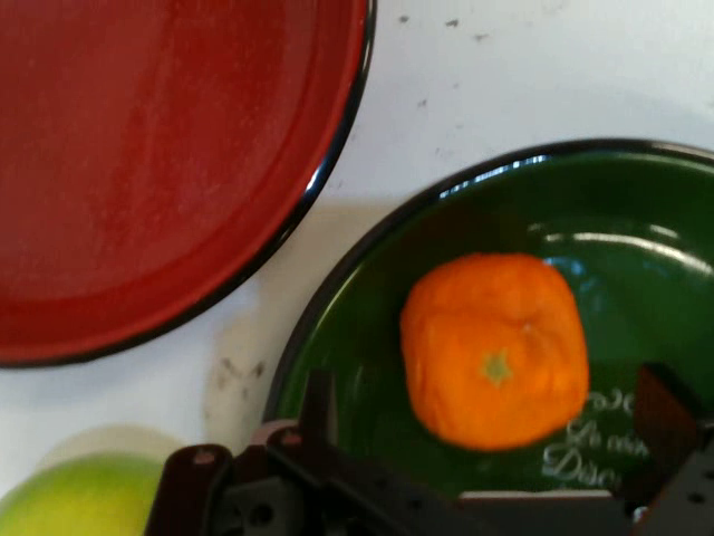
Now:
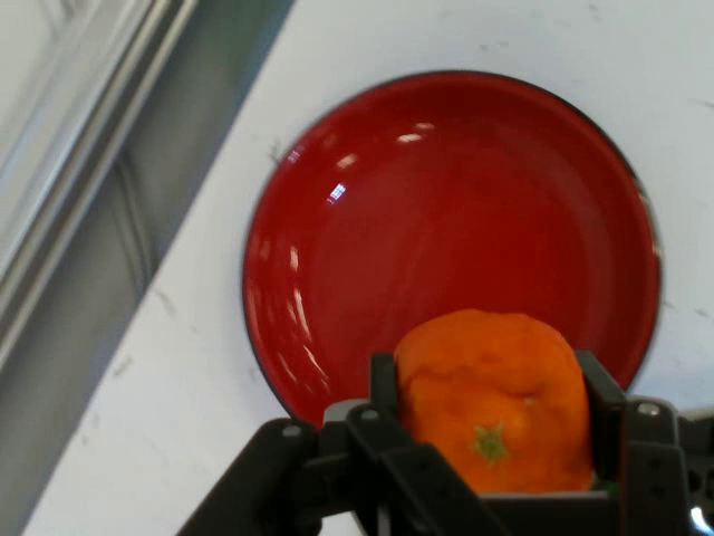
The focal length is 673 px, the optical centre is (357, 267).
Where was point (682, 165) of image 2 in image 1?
out of view
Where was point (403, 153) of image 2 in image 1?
out of view
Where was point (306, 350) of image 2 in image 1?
out of view
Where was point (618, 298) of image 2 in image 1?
[319, 22]
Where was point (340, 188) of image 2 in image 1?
out of view
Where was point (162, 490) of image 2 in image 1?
out of view
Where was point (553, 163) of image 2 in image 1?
out of view
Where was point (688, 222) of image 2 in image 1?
out of view
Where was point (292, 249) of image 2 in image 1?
out of view
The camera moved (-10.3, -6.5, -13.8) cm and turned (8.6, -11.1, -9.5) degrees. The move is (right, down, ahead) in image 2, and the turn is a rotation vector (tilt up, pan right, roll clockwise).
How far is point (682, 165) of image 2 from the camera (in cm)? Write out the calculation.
Same point in image 1: out of view, so can't triangulate
Estimated depth ~ 40.8 cm
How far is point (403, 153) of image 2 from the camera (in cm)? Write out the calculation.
Same point in image 1: out of view, so can't triangulate
Estimated depth ~ 44.5 cm
